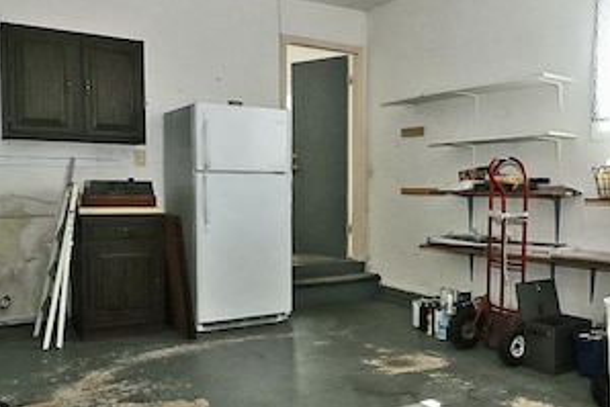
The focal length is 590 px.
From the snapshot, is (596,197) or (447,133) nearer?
(596,197)

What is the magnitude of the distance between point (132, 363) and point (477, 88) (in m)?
3.21

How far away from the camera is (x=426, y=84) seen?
5488 mm

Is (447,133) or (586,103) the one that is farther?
(447,133)

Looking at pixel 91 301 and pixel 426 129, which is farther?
pixel 426 129

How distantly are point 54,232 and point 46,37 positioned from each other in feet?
4.96

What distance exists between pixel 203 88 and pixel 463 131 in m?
2.42

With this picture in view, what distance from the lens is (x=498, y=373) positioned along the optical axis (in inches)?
142

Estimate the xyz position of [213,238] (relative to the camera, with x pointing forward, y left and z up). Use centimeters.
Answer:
(482, 68, -28)

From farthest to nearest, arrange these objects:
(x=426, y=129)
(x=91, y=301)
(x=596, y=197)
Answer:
(x=426, y=129)
(x=91, y=301)
(x=596, y=197)

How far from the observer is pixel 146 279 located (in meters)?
4.86

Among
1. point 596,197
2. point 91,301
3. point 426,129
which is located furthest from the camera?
point 426,129

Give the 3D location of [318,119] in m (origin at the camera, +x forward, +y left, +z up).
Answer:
(6.78, -0.19, 0.94)

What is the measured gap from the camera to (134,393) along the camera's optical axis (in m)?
3.48

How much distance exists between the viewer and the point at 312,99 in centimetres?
689

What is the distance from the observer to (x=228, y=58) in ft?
19.0

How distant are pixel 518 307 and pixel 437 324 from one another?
2.83 ft

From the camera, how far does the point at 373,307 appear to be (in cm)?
569

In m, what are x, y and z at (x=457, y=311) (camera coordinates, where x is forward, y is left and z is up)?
(4.22, -1.13, -0.80)

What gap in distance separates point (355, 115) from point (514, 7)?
2.21m

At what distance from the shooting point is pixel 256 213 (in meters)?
4.97

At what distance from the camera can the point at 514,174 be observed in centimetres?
443

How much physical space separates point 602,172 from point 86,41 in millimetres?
3985
